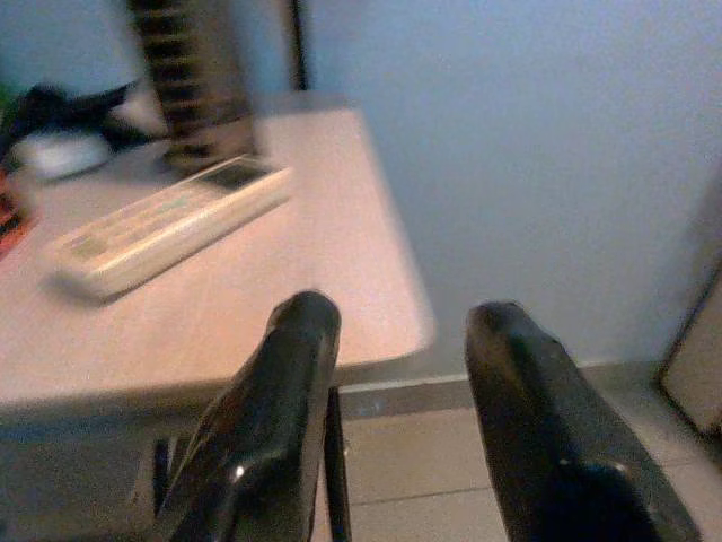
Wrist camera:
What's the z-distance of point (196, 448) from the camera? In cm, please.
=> 6.1 centimeters
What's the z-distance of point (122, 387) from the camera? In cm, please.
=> 18.3 centimeters
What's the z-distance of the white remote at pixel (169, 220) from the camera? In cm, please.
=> 25.5 centimeters
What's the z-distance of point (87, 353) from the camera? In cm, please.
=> 19.9 centimeters
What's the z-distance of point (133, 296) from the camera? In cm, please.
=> 23.2 centimeters
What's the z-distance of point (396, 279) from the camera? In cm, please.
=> 23.8 centimeters
